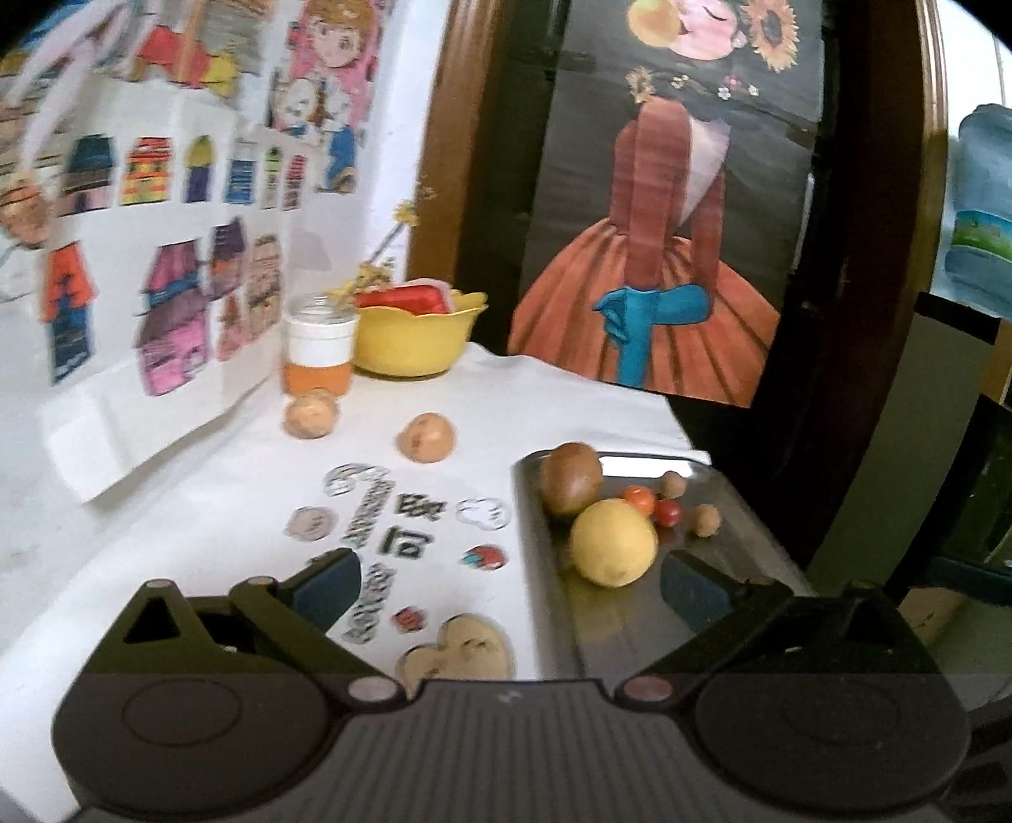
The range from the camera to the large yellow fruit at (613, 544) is 28.7 cm.
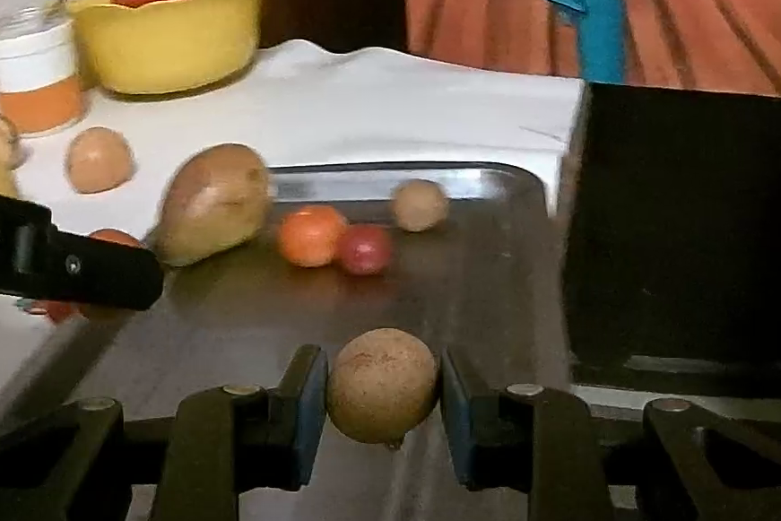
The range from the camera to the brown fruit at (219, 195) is 32.0 cm.
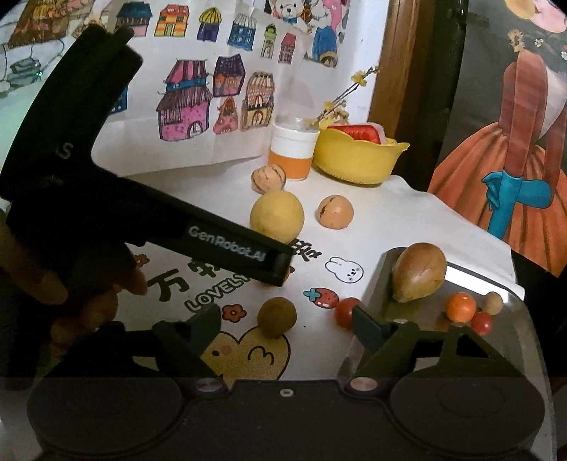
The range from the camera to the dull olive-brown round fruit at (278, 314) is 17.8 cm.
